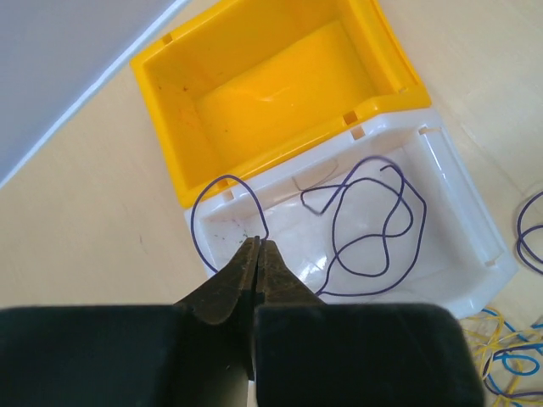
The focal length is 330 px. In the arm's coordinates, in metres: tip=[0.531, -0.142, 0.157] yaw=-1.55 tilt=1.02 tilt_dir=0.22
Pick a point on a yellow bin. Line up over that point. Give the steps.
Yellow bin: pixel (259, 80)
Going straight down, the gripper lands at: (314, 242)
Error right in the picture ≈ -0.046 m
Error up in the picture ≈ 0.143 m
Picture right, in the arm's axes = (cos(yaw), sin(yaw)) = (cos(-1.55), sin(-1.55)) = (0.021, -1.000)
Picture up, in the arm's axes = (-sin(yaw), cos(yaw)) = (1.000, 0.021)
Move = error right × picture right + error up × picture up = -0.046 × (0.021, -1.000) + 0.143 × (1.000, 0.021) = (0.142, 0.049) m
New position = tip + move = (0.531, -0.142) + (0.142, 0.049) = (0.673, -0.093) m
Distance to move = √(0.142² + 0.049²) = 0.150 m
Lined up already (within 0.02 m)? 0.150 ≥ 0.02, so no
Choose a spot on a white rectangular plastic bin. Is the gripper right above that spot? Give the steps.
White rectangular plastic bin: pixel (464, 264)
Going straight down, the gripper lands at: (314, 242)
Error right in the picture ≈ 0.103 m
Error up in the picture ≈ -0.015 m
Picture right, in the arm's axes = (cos(yaw), sin(yaw)) = (cos(-1.55), sin(-1.55)) = (0.021, -1.000)
Picture up, in the arm's axes = (-sin(yaw), cos(yaw)) = (1.000, 0.021)
Move = error right × picture right + error up × picture up = 0.103 × (0.021, -1.000) + (-0.015) × (1.000, 0.021) = (-0.013, -0.103) m
New position = tip + move = (0.531, -0.142) + (-0.013, -0.103) = (0.518, -0.245) m
Distance to move = √((-0.013)² + (-0.103)²) = 0.104 m
Lined up (within 0.02 m)? 0.104 ≥ 0.02, so no
